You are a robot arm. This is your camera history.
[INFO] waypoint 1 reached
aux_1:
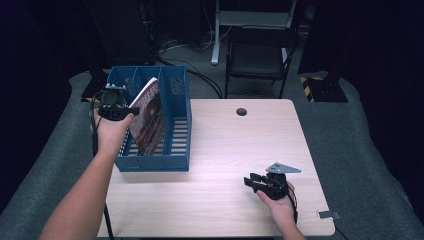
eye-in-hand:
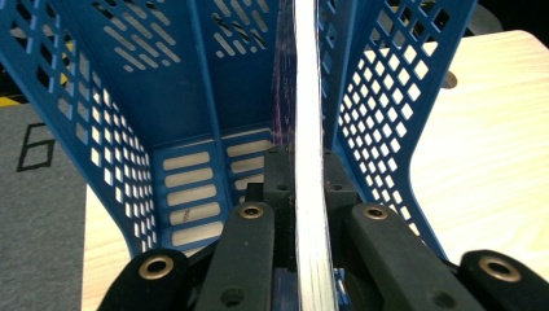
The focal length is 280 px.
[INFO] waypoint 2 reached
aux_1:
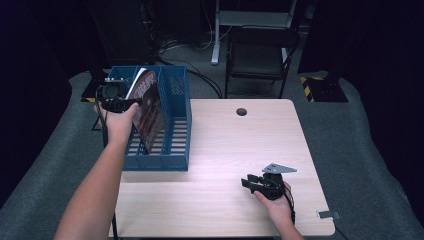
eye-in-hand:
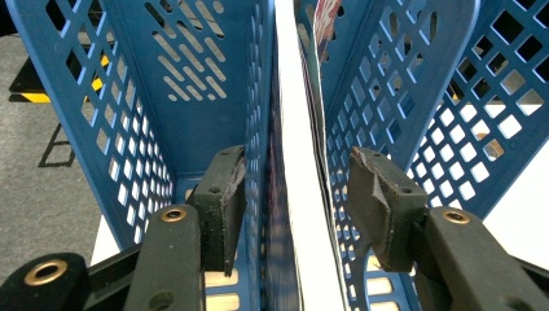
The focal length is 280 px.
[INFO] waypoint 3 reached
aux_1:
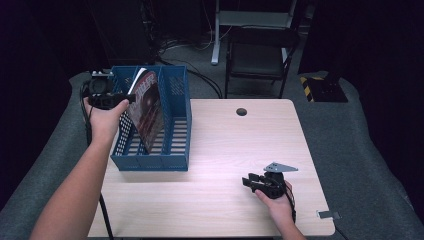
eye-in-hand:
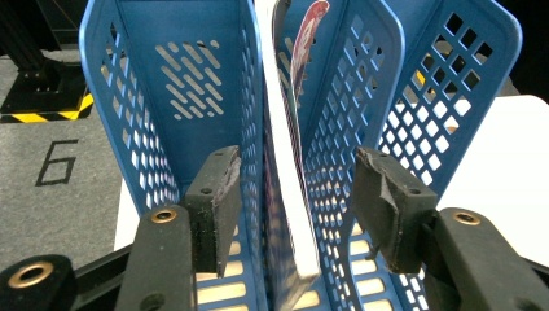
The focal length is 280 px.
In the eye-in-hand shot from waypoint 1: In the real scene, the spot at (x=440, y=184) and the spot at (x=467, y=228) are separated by six centimetres, point to point.
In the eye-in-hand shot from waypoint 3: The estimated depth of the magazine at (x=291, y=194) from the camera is ten centimetres.
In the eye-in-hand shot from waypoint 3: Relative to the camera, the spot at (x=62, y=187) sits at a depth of one hundred three centimetres.
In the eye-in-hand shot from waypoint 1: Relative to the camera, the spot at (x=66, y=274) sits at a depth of eighty-four centimetres.
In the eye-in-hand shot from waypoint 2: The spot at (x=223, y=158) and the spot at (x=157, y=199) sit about eighteen centimetres from each other.
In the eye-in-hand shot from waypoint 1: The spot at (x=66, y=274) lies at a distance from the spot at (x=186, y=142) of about seventy-nine centimetres.
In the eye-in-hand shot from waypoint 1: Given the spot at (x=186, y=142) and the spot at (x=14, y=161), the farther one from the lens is the spot at (x=14, y=161).
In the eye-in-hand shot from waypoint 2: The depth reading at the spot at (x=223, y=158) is nine centimetres.
